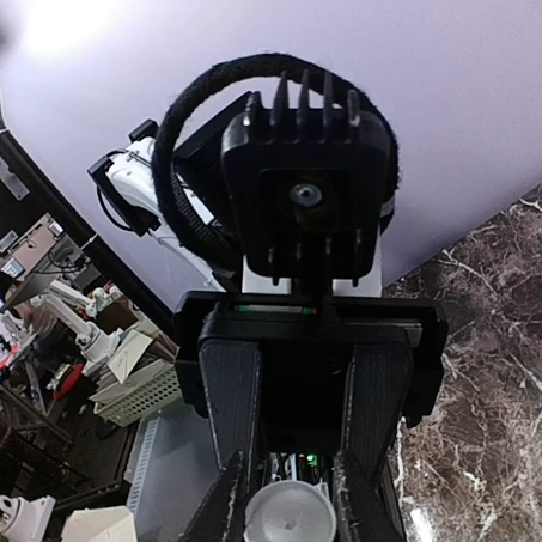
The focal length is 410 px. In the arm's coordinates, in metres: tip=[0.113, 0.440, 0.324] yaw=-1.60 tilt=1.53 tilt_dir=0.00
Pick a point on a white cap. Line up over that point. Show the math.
White cap: pixel (288, 513)
Spot straight below the gripper: below the image
Gap right in the image ≈ 0.008 m
Gap up in the image ≈ -0.020 m (as if seen from straight overhead; perspective puts the point's pixel above the landing spot)
Image right, in the arm's axes = (cos(yaw), sin(yaw)) = (cos(-1.60), sin(-1.60)) = (-0.029, -1.000)
Image up, in the arm's axes = (-sin(yaw), cos(yaw)) = (1.000, -0.029)
Move = gap right · image right + gap up · image up = 0.008 · (-0.029, -1.000) + (-0.020) · (1.000, -0.029) = (-0.020, -0.007) m
Target = tip + move = (0.113, 0.440) + (-0.020, -0.007) = (0.093, 0.433) m
Distance to move = √((-0.020)² + (-0.007)²) = 0.021 m
Lined up already (within 0.02 m)? 0.021 ≥ 0.02, so no
